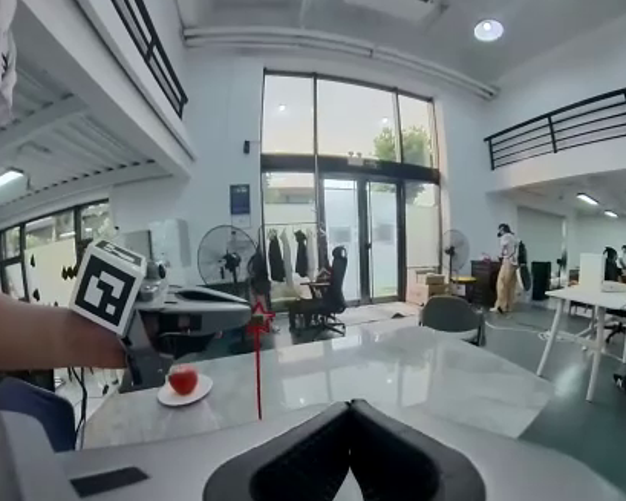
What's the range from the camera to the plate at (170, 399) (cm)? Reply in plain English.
The plate at (170, 399) has a depth from the camera of 48.8 centimetres.
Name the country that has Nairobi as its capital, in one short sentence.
Nairobi is the capital of Kenya.
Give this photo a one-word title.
Workspace
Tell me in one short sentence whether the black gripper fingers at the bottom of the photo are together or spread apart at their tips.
The gripper fingers are together at their tips.
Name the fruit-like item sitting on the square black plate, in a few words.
The plate is round and white; a red apple-like item.
